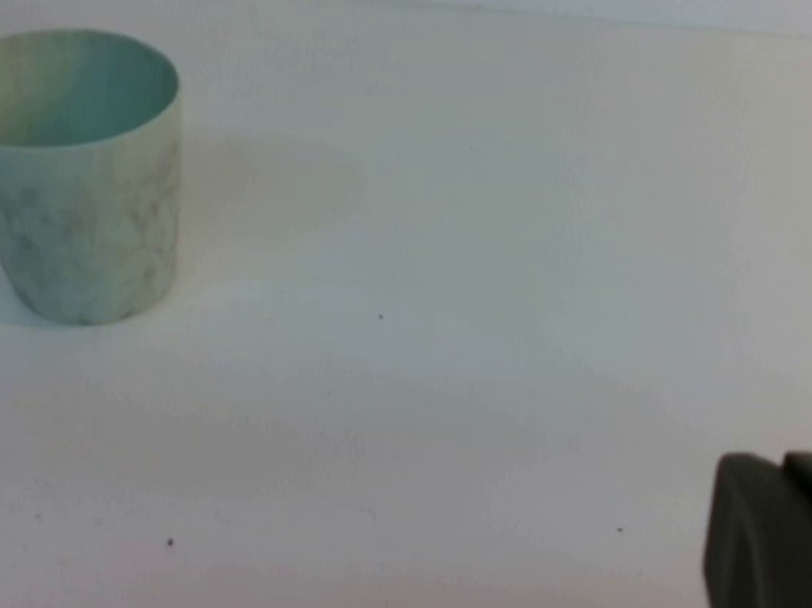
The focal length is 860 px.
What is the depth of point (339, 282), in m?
0.354
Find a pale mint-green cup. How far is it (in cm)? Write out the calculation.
Position in the image: (79, 103)
Opposite edges: (79, 30), (79, 323)
Size in the image = 323 - 30 = 293 px
Real size ≈ 10.5 cm
Depth = focal length · real size / size in the image = 860 · 10.5 / 293 = 30.8 cm
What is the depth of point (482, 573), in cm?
26.5
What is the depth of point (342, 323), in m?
0.336
